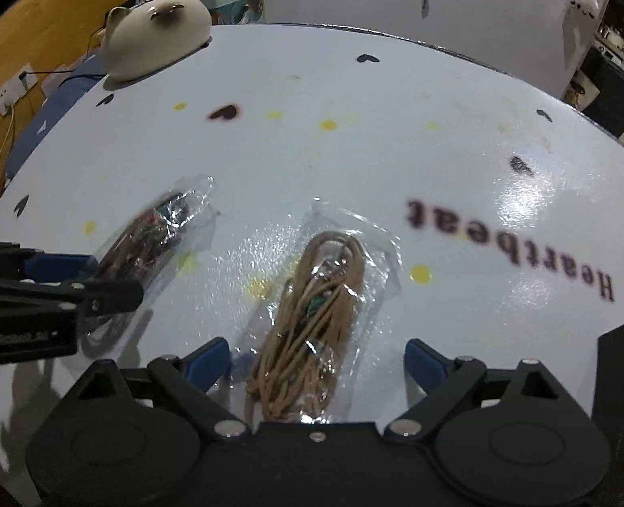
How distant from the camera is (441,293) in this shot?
0.17 metres

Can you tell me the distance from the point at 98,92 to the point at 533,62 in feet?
3.93

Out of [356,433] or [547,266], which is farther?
[547,266]

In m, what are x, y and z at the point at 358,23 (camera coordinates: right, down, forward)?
(0.153, -0.796, 0.794)

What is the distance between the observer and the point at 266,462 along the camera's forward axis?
0.158 ft

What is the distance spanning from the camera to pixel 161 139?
0.24m

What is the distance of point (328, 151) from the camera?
227mm

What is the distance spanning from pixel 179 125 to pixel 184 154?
0.05 m

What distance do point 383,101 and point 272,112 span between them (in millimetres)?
109

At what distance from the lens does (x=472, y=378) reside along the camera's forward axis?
7.8 cm

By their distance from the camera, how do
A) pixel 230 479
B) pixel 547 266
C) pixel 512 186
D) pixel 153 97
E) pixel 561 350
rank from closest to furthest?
pixel 230 479
pixel 561 350
pixel 547 266
pixel 512 186
pixel 153 97

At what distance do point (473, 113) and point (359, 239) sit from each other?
21.8 centimetres

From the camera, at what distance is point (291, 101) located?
0.26 meters

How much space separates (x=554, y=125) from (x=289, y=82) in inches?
13.72

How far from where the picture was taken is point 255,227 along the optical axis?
0.19 metres

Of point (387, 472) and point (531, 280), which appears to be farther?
point (531, 280)

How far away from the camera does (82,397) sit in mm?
63

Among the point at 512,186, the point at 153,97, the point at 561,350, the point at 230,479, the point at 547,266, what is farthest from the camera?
the point at 153,97

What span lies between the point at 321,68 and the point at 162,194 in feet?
0.74

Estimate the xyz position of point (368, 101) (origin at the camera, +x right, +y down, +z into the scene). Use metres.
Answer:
(0.054, -0.149, 0.263)

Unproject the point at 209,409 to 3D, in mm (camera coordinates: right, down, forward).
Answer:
(-27, 40, 66)

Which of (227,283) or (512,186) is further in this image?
(512,186)

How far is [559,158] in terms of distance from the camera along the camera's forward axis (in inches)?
9.57
